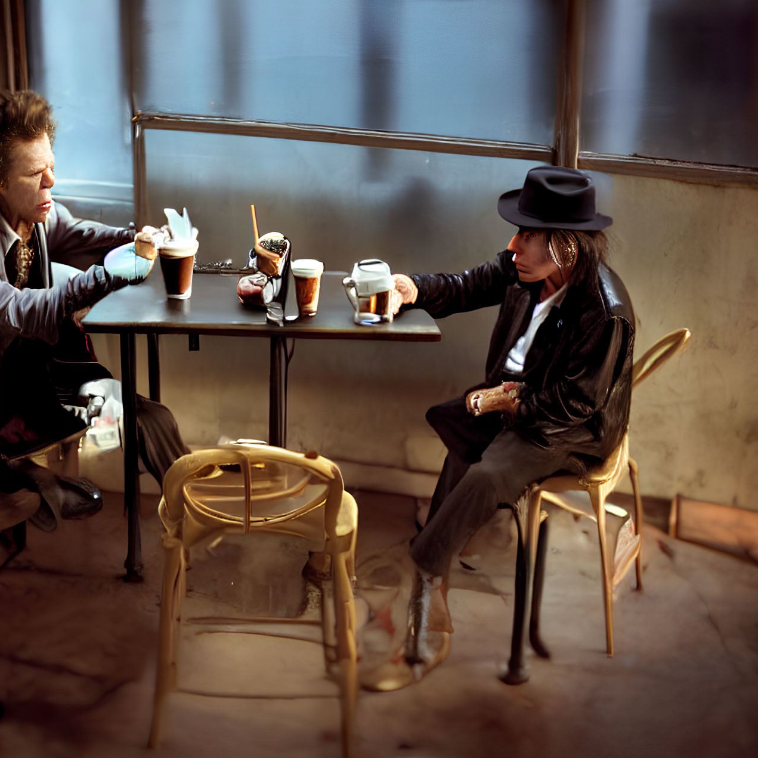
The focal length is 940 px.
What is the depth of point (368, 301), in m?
2.658
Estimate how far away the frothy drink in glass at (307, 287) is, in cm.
263.9
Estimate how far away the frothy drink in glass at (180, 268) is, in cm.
275.2
